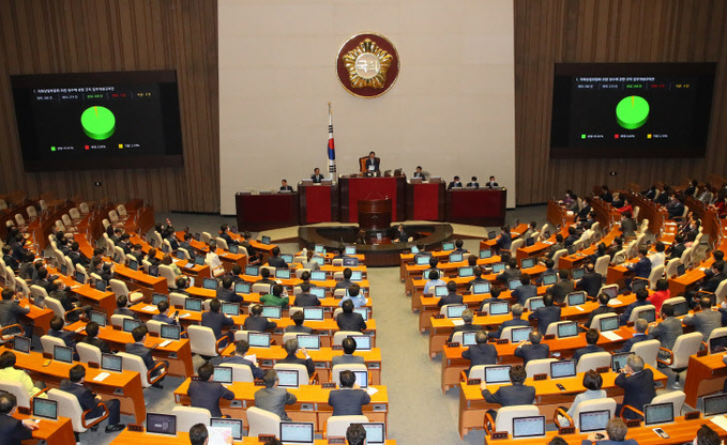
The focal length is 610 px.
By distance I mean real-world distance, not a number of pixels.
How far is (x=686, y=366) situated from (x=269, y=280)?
7452 millimetres

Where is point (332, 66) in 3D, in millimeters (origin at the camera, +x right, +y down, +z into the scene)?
(-1072, -5379, 21000)

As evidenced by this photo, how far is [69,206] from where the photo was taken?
20.6 metres

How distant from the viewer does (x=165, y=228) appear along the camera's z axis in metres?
16.3

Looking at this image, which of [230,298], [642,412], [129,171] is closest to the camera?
[642,412]

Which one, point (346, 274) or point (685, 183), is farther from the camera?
point (685, 183)

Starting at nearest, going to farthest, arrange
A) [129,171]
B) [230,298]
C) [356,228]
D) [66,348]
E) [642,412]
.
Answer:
[642,412]
[66,348]
[230,298]
[356,228]
[129,171]

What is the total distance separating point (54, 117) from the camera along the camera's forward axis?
70.3ft

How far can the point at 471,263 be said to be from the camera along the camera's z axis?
12992 millimetres

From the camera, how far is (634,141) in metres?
22.1

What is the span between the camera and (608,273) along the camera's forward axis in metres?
12.9

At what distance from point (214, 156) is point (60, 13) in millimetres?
7172

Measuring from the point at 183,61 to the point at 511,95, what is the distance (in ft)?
38.4

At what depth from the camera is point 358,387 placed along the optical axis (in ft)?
24.5

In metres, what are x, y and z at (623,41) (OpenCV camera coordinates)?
(9.40, -6.56, 21.97)

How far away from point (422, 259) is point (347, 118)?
9004 mm

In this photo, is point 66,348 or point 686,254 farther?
point 686,254

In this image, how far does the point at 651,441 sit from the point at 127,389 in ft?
21.3

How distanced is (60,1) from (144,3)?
9.57ft

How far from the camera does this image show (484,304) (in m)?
10.5

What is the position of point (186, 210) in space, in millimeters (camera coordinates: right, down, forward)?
(-6745, -470, 23219)

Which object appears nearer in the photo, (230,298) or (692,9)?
(230,298)

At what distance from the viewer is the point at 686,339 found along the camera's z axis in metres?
8.66
